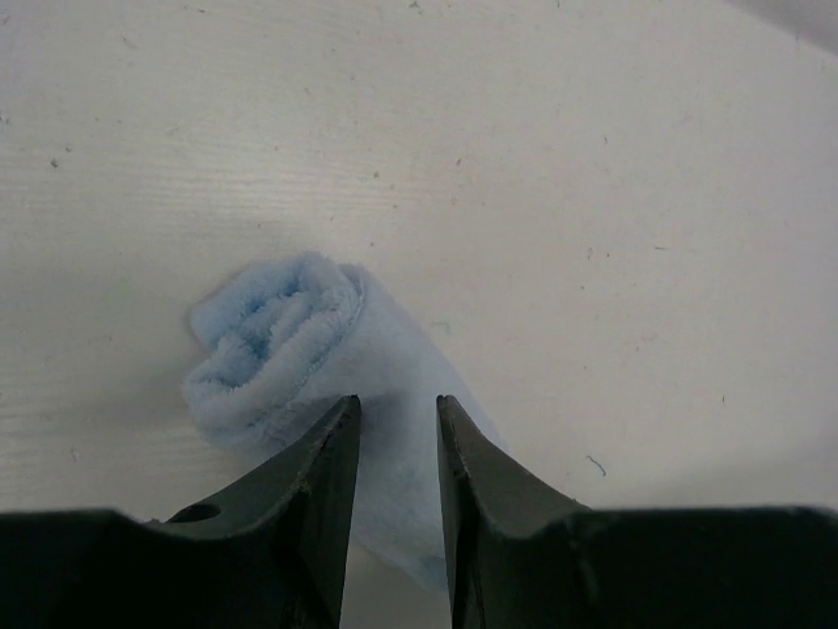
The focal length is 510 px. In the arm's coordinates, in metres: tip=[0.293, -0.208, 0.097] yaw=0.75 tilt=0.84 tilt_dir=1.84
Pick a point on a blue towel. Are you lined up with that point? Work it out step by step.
Blue towel: pixel (309, 350)
Going straight down, the gripper lands at: (357, 378)
Offset right in the image ≈ -0.015 m
Offset up in the image ≈ 0.010 m
Image right, in the arm's axes = (cos(yaw), sin(yaw)) = (cos(0.75), sin(0.75)) = (0.732, 0.682)
Image up, in the arm's axes = (-sin(yaw), cos(yaw)) = (-0.682, 0.732)
Move = offset right × image right + offset up × image up = -0.015 × (0.732, 0.682) + 0.010 × (-0.682, 0.732) = (-0.018, -0.003) m
Target = tip + move = (0.293, -0.208) + (-0.018, -0.003) = (0.275, -0.211) m
Distance to move = √((-0.018)² + (-0.003)²) = 0.018 m
Lined up (within 0.02 m)? 0.018 < 0.02, so yes
